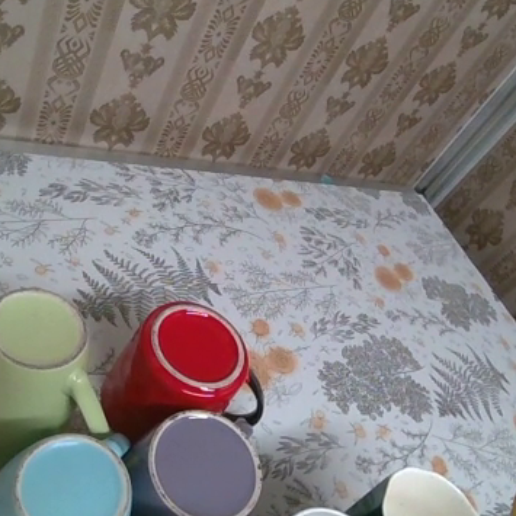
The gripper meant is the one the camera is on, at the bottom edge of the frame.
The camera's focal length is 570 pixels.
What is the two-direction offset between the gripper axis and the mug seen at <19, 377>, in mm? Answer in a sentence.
You'd move 121 millimetres to the left and 98 millimetres down.
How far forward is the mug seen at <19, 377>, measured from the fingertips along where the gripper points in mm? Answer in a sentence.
That'd be 187 millimetres.
